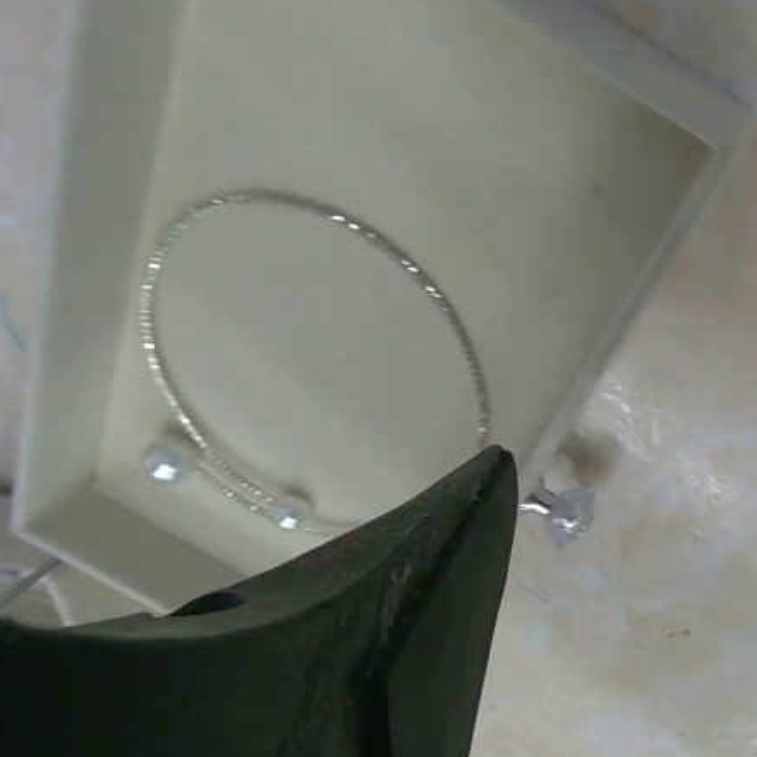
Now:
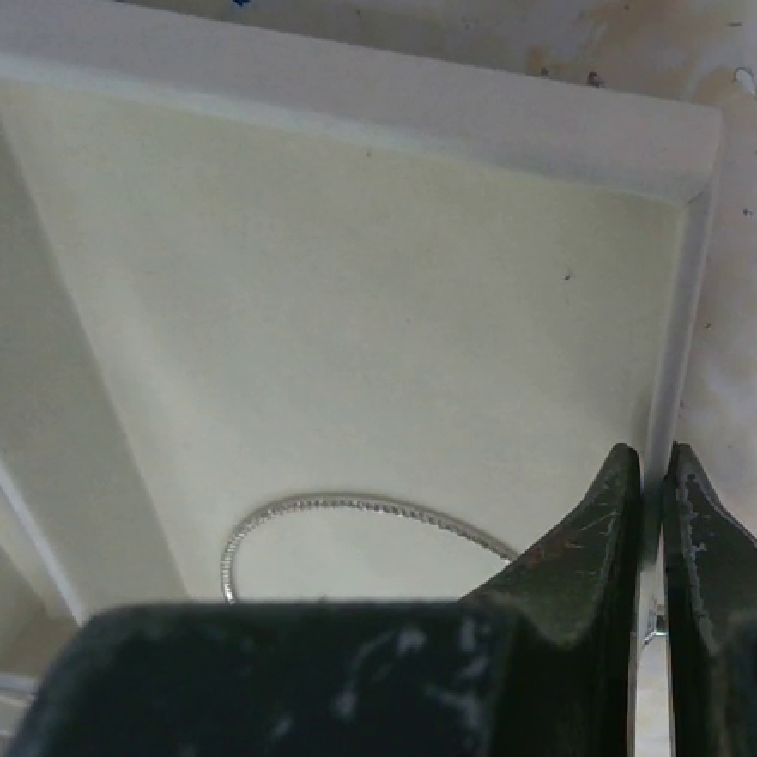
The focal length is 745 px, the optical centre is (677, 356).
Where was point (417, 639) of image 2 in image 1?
on the gripper
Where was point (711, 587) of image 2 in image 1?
on the gripper
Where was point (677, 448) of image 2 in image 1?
on the gripper
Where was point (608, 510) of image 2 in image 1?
on the gripper
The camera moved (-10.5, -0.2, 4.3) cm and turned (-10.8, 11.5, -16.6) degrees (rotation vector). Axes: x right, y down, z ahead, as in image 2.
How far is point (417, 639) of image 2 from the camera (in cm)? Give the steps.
Match in image 1: it moves with the camera, so can't triangulate
Depth by eye ≈ 3.2 cm
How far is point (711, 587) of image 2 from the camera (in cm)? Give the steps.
Match in image 1: it moves with the camera, so can't triangulate
Depth by eye ≈ 7.9 cm
